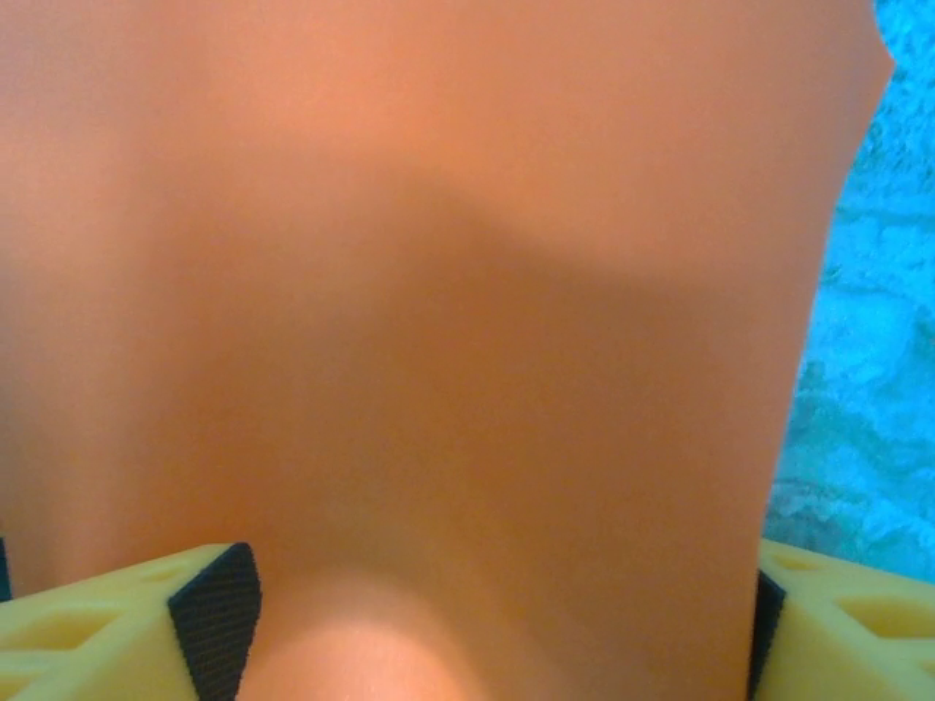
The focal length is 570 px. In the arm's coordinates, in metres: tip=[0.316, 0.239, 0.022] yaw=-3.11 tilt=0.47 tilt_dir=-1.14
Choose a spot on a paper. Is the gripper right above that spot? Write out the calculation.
Paper: at (440, 292)
Spot straight below the gripper: (479, 559)
Error right in the image ≈ -0.006 m
Error up in the image ≈ 0.046 m
Image right, in the arm's axes = (cos(yaw), sin(yaw)) = (cos(-3.11), sin(-3.11)) = (-1.000, -0.032)
Image up, in the arm's axes = (-sin(yaw), cos(yaw)) = (0.032, -1.000)
Move = error right × image right + error up × image up = -0.006 × (-1.000, -0.032) + 0.046 × (0.032, -1.000) = (0.007, -0.046) m
New position = tip + move = (0.316, 0.239) + (0.007, -0.046) = (0.323, 0.193) m
Length of the move = √(0.007² + (-0.046)²) = 0.047 m
Lined up (within 0.02 m)? 0.047 ≥ 0.02, so no
